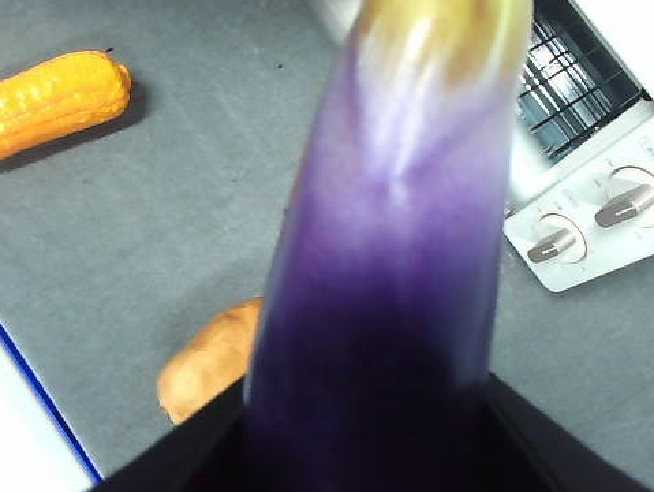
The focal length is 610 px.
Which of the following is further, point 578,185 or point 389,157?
point 578,185

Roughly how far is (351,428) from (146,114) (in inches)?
16.01

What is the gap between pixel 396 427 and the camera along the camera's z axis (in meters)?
0.080

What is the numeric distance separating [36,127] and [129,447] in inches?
8.14

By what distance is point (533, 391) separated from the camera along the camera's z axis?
448 mm

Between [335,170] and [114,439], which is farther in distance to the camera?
[114,439]

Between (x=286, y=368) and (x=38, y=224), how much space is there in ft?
1.224

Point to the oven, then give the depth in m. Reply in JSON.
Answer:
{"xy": [651, 122], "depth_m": 0.295}

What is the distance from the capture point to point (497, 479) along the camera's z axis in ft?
0.320

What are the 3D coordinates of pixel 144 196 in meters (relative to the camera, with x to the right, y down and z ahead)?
(-0.125, -0.034, 0.429)

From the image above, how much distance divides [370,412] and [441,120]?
3.9cm

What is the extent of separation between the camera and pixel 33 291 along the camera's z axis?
15.63 inches

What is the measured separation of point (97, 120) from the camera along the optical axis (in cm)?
42.0

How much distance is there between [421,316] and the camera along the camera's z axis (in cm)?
8.1

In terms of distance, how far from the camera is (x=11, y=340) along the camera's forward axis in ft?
1.268

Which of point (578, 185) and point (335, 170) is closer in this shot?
point (335, 170)

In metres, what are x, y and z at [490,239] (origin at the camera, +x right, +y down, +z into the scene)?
(0.023, -0.001, 0.086)

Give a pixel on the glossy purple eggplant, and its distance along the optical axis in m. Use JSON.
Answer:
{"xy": [392, 301], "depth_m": 0.079}

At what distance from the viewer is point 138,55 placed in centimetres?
45.8
